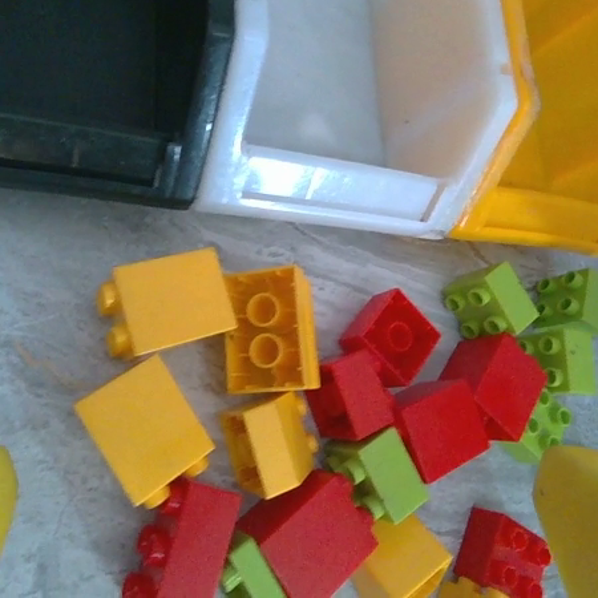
- Robot: what's my move to the black bin @ 8,133 in my own frame, on all axes in inches? Number only. Use signs: + is right and down and forward.
= [-3.4, -1.7, 4.0]
